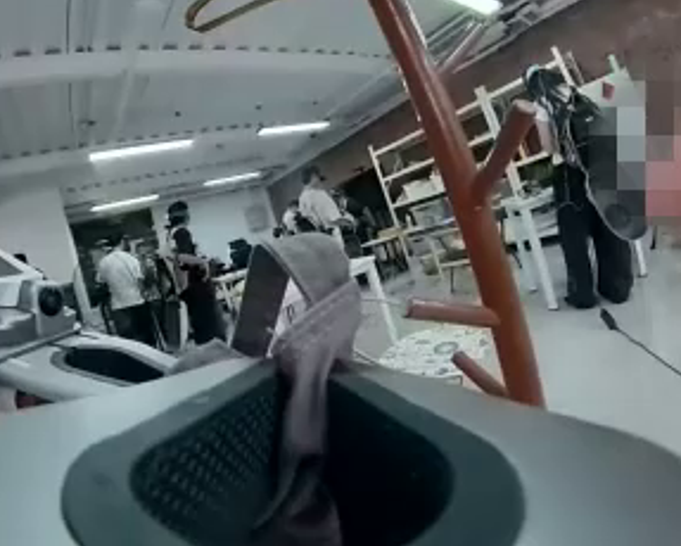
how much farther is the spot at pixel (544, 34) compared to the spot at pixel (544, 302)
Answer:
0.86 metres
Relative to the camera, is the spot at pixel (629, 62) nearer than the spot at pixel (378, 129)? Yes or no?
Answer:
yes
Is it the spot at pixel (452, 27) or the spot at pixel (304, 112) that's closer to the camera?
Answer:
the spot at pixel (452, 27)
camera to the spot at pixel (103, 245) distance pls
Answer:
4.73 metres
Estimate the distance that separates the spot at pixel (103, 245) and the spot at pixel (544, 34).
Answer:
6.69 metres
